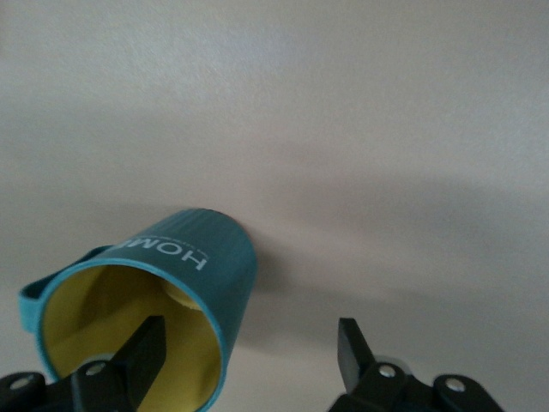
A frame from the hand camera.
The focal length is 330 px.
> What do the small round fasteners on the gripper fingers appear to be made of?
Silver-coloured metal
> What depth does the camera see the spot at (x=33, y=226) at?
23.5 cm
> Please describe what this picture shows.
A teal mug with a yellow interior lies on its side on a pale, smooth surface, with black gripper fingers visible at the bottom edge of the view.
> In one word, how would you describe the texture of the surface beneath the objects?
Smooth
